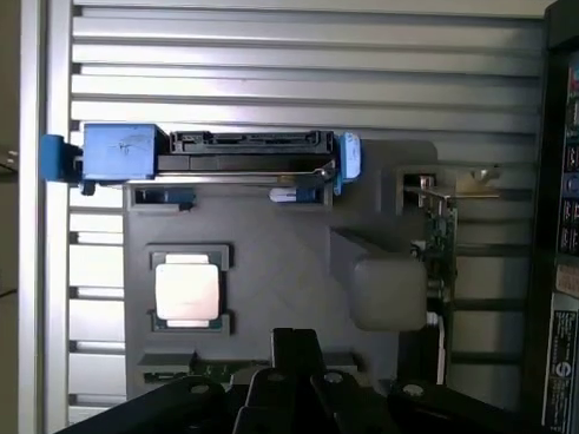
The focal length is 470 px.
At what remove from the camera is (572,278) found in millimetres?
303

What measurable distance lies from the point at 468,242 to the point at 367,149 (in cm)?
9.9

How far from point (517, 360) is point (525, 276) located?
0.201ft

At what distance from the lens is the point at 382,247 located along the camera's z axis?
326mm

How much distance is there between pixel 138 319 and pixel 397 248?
18.8cm

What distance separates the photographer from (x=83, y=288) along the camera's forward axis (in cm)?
32.8

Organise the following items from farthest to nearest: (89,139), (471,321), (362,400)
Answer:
(471,321), (89,139), (362,400)

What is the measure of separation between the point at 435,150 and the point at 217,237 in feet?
0.534

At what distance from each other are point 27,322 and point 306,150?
0.876ft

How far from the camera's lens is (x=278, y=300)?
1.063 ft

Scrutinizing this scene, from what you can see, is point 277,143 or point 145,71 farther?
point 145,71

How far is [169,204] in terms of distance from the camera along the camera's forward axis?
28.1cm

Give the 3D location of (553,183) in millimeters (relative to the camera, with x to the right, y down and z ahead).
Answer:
(174, -22, 318)

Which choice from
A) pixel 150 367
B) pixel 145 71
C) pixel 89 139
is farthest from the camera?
pixel 145 71

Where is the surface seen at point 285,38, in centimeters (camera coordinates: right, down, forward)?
(-0.3, -12.6, 32.5)

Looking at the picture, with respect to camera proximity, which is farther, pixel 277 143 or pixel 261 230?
pixel 261 230

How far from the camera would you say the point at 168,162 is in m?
0.168

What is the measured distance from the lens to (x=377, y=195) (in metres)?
0.324

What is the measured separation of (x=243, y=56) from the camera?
32.3 centimetres

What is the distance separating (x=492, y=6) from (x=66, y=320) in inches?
14.78

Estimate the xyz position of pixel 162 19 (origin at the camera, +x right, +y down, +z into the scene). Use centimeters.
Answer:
(-9.0, -14.0, 32.0)

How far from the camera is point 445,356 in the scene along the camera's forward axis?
25.5 centimetres

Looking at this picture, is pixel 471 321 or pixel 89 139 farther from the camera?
pixel 471 321
